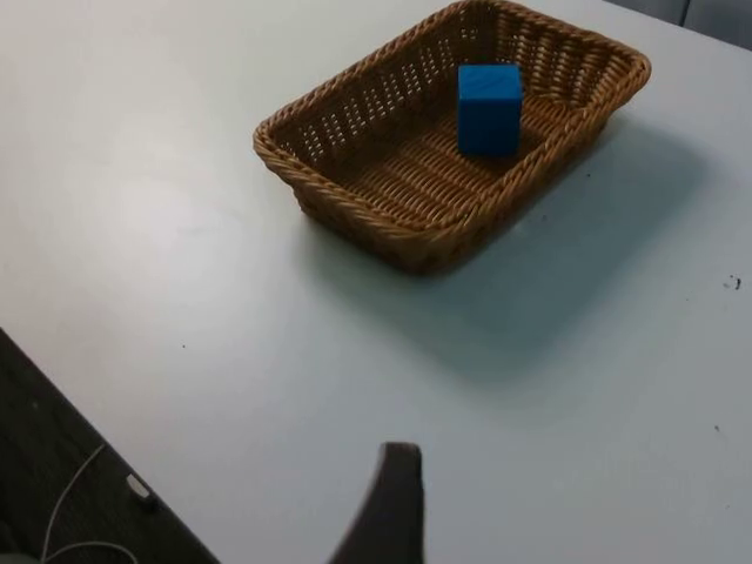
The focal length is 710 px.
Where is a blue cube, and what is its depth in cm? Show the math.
Location: (489, 106)
Opposite edges: (489, 65), (489, 155)
Size in the image = 155 - 65 = 90 px
True size ≈ 7.5 cm
Distance = focal length · true size / size in the image = 710 · 7.5 / 90 = 59.2 cm
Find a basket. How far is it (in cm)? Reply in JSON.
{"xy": [364, 149], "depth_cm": 63.3}
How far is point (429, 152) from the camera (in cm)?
62.7
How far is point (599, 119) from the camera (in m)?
0.563
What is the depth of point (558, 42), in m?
0.648
